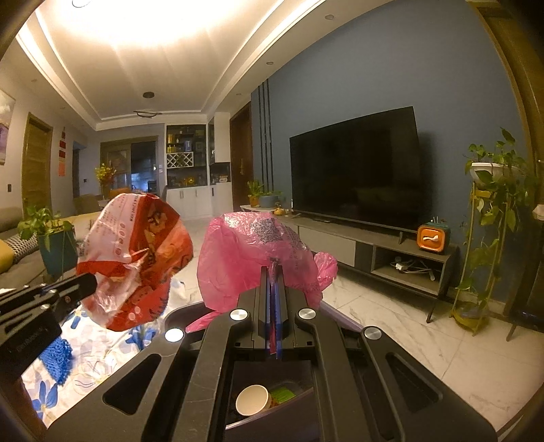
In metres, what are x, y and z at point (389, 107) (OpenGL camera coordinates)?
(0.917, 0.899, -1.264)

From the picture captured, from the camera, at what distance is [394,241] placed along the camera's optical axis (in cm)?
120.3

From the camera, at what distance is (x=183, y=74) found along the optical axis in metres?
2.558

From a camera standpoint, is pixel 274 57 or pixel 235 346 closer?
pixel 235 346

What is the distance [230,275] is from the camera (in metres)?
0.127

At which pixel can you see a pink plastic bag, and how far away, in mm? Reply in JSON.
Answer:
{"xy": [252, 251], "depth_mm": 119}

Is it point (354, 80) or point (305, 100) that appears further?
point (305, 100)

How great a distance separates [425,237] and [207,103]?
462.2 centimetres

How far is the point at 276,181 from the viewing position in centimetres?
294.0

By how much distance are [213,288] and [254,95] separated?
3.828 m

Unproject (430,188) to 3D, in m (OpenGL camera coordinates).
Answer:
(1.084, 0.233, -1.122)

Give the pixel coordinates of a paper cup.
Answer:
[252, 400]

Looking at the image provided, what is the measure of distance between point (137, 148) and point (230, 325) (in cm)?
538.4

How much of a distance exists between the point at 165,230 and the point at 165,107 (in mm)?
4864

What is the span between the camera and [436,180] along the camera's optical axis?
1.069 meters

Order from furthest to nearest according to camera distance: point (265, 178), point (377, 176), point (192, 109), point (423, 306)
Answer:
point (192, 109)
point (265, 178)
point (377, 176)
point (423, 306)

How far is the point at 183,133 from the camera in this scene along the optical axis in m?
4.478

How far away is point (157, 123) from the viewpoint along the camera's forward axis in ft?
13.551

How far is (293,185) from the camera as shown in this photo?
2300mm

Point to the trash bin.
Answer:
(272, 413)
